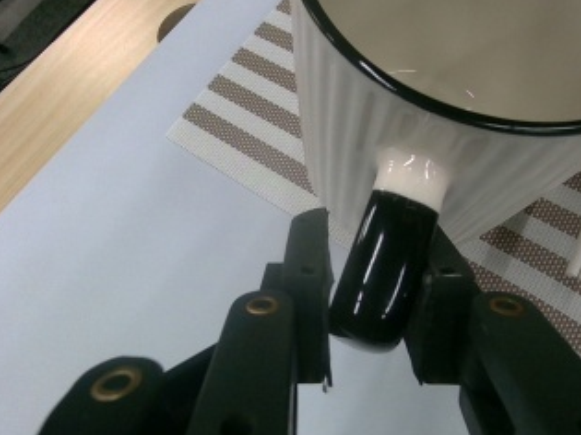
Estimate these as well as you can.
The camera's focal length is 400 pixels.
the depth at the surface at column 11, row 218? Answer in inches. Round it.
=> 9 inches
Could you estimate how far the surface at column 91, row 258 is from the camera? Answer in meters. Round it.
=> 0.21 meters
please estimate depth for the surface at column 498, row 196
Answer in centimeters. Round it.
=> 7 centimeters
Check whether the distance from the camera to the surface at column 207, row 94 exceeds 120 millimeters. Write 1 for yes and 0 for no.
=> 1
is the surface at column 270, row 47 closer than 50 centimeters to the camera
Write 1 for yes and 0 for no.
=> 1
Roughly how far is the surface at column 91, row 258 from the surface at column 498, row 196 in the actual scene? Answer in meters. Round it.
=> 0.20 meters
